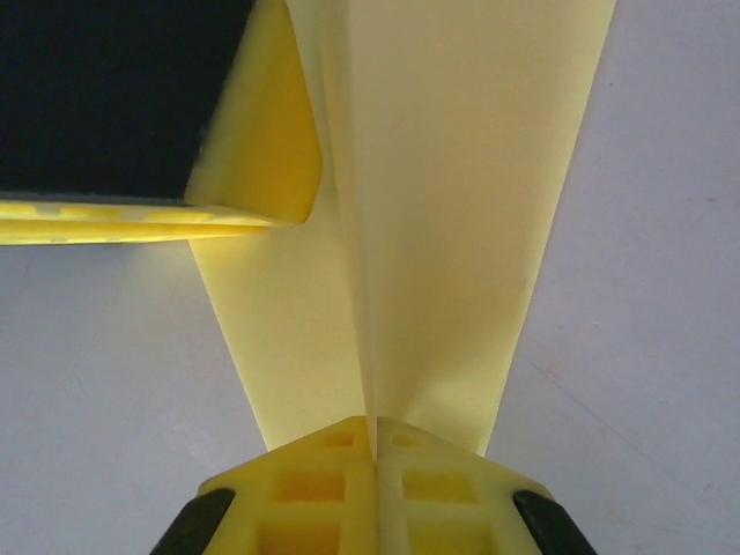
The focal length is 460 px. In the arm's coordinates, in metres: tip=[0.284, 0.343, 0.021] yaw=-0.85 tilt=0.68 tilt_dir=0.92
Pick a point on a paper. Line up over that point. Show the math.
Paper: pixel (456, 110)
Where the gripper would land: (380, 434)
Error right in the picture ≈ 0.018 m
Error up in the picture ≈ 0.076 m
Picture right, in the arm's axes = (cos(yaw), sin(yaw)) = (cos(-0.85), sin(-0.85)) = (0.660, -0.751)
Picture up, in the arm's axes = (-sin(yaw), cos(yaw)) = (0.751, 0.660)
Move = error right × picture right + error up × picture up = 0.018 × (0.660, -0.751) + 0.076 × (0.751, 0.660) = (0.069, 0.037) m
Goal = tip + move = (0.284, 0.343) + (0.069, 0.037) = (0.353, 0.380) m
Distance to move = √(0.069² + 0.037²) = 0.078 m
Lined up to begin with (within 0.02 m)? 0.078 ≥ 0.02, so no
